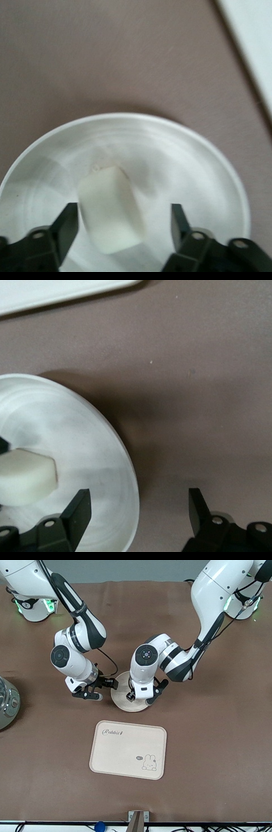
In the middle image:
Determine the left-right offset of the bun at column 19, row 478 from the fingertips. Give it in centimetres. Just the number. Use signs: + is right.

-10.2

Where does the bun at column 19, row 478 lie vertically with respect to the gripper's line of approach, according to the wrist camera in centimetres? Just the number. Use signs: + is up.

0.6

